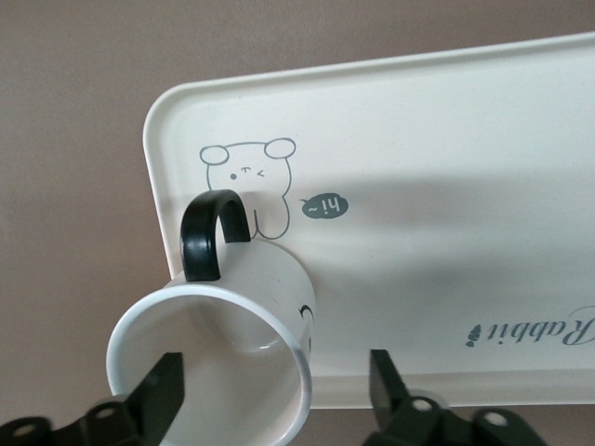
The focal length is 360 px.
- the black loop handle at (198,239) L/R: left
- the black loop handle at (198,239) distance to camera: 0.163m
